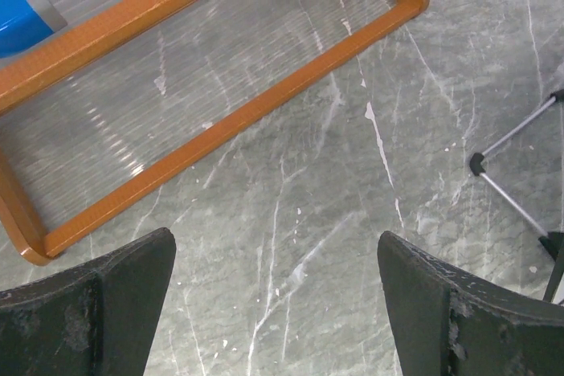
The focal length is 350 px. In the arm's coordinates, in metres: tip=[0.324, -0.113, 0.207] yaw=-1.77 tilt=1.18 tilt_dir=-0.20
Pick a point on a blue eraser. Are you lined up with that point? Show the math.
Blue eraser: at (5, 24)
Spot straight below the gripper: (281, 272)
Offset right in the image ≈ -0.168 m
Offset up in the image ≈ 0.131 m
Image right, in the arm's axes = (cos(yaw), sin(yaw)) = (cos(-1.77), sin(-1.77)) = (-0.198, -0.980)
Image up, in the arm's axes = (-sin(yaw), cos(yaw)) = (0.980, -0.198)
Move = offset right · image right + offset up · image up = -0.168 · (-0.198, -0.980) + 0.131 · (0.980, -0.198) = (0.162, 0.139) m
Goal = tip + move = (0.324, -0.113) + (0.162, 0.139) = (0.486, 0.026) m
Distance to move = √(0.162² + 0.139²) = 0.213 m
Lined up (within 0.02 m)? 0.213 ≥ 0.02, so no
